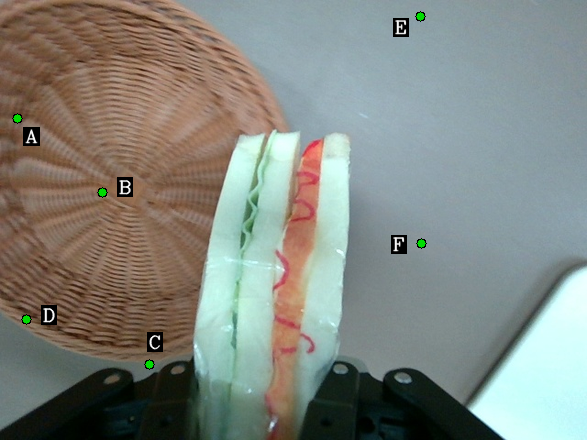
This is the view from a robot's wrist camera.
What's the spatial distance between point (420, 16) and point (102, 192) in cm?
31.2 cm
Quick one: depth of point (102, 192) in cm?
31.8 cm
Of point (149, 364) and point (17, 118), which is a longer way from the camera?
point (149, 364)
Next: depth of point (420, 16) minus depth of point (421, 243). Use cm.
-4.7 cm
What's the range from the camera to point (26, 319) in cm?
30.3 cm
